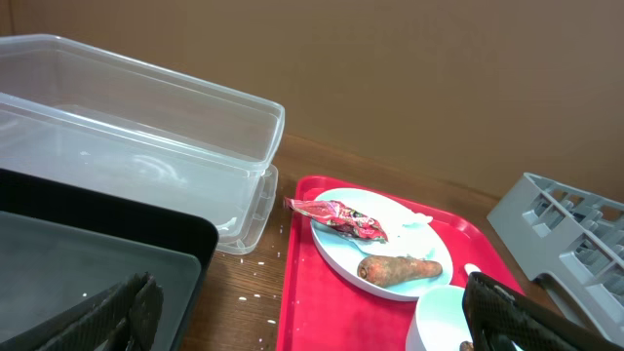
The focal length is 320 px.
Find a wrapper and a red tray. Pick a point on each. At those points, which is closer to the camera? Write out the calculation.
Wrapper: pixel (340, 216), depth ≈ 37.2 cm
Red tray: pixel (292, 283), depth ≈ 30.9 cm
Comparison: 30.9 < 37.2
Answer: red tray
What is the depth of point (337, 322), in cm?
28.8
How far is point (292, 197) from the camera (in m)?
0.44
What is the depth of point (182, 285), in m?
0.27
